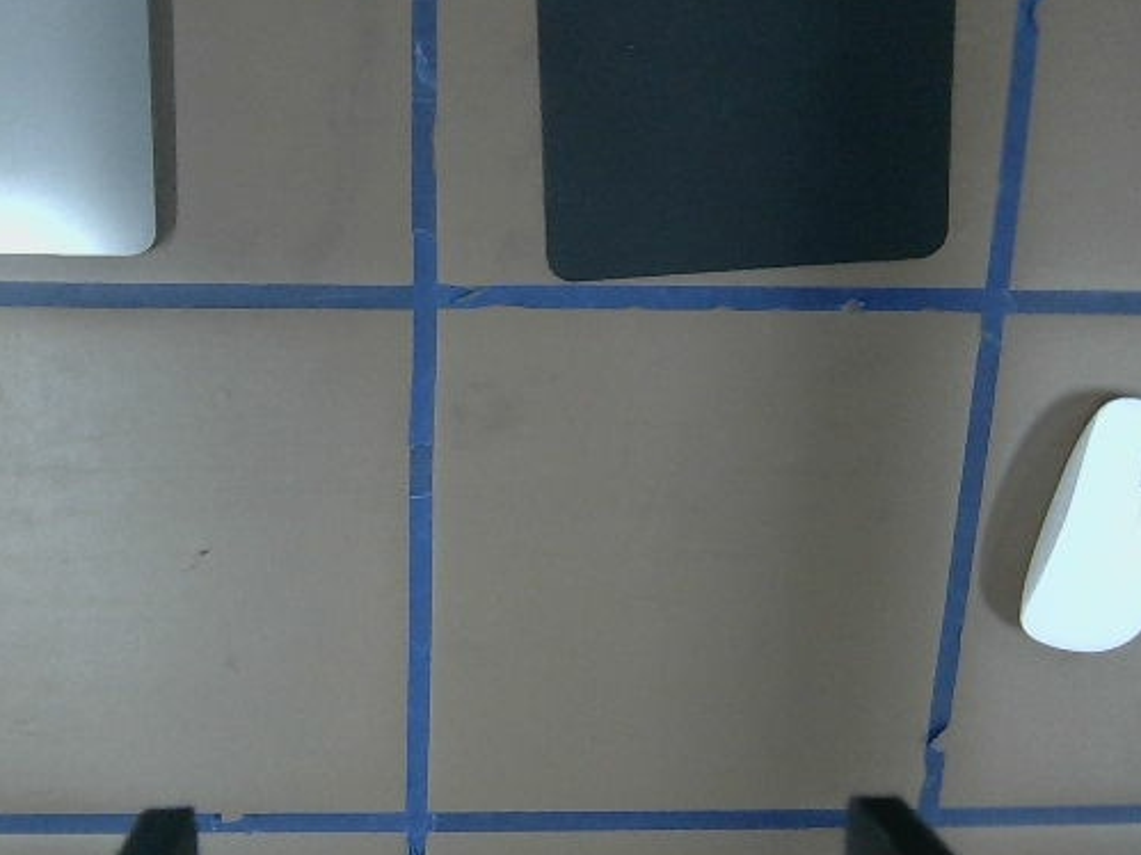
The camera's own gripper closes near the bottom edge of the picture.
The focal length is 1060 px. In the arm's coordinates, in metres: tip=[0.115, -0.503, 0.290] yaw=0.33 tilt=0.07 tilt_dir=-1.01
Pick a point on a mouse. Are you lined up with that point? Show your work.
Mouse: pixel (1096, 574)
Spot straight below the gripper: (456, 469)
Gap right in the image ≈ 0.280 m
Gap up in the image ≈ -0.053 m
Image right, in the arm's axes = (cos(yaw), sin(yaw)) = (cos(0.33), sin(0.33)) = (0.946, 0.324)
Image up, in the arm's axes = (-sin(yaw), cos(yaw)) = (-0.324, 0.946)
Move = gap right × image right + gap up × image up = 0.280 × (0.946, 0.324) + (-0.053) × (-0.324, 0.946) = (0.282, 0.041) m
Target = tip + move = (0.115, -0.503) + (0.282, 0.041) = (0.397, -0.462) m
Distance to move = √(0.282² + 0.041²) = 0.285 m
Lined up (within 0.02 m)? 0.285 ≥ 0.02, so no
